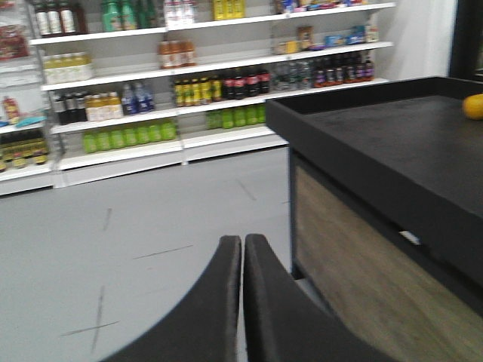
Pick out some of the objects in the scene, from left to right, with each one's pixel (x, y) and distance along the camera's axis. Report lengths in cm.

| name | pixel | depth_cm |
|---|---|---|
| white shelf | [71, 160] | 268.6 |
| green bottle | [90, 145] | 272.7 |
| green bottle | [112, 17] | 264.0 |
| white shelf | [118, 34] | 264.9 |
| green bottle | [128, 15] | 267.3 |
| green bottle | [130, 134] | 299.0 |
| green bottle | [141, 15] | 279.4 |
| green bottle | [142, 130] | 300.5 |
| green bottle | [154, 129] | 302.9 |
| green bottle | [227, 122] | 321.6 |
| green bottle | [240, 120] | 323.6 |
| green bottle | [251, 118] | 325.4 |

